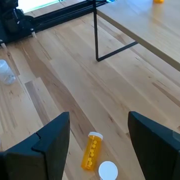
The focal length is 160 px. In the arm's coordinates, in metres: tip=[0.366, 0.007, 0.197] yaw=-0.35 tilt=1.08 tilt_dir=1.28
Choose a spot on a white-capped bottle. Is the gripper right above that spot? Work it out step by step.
White-capped bottle: at (108, 171)
Where the gripper would land: (106, 175)
Gap right in the picture ≈ 0.003 m
Gap up in the picture ≈ 0.004 m
Picture right, in the arm's axes = (cos(yaw), sin(yaw)) = (cos(-0.35), sin(-0.35)) = (0.939, -0.343)
Picture up, in the arm's axes = (-sin(yaw), cos(yaw)) = (0.343, 0.939)
Move = gap right · picture right + gap up · picture up = 0.003 · (0.939, -0.343) + 0.004 · (0.343, 0.939) = (0.004, 0.003) m
Target = tip + move = (0.366, 0.007) + (0.004, 0.003) = (0.370, 0.010) m
Distance to move = √(0.004² + 0.003²) = 0.005 m
Lined up (within 0.02 m)? 0.005 < 0.02, so yes
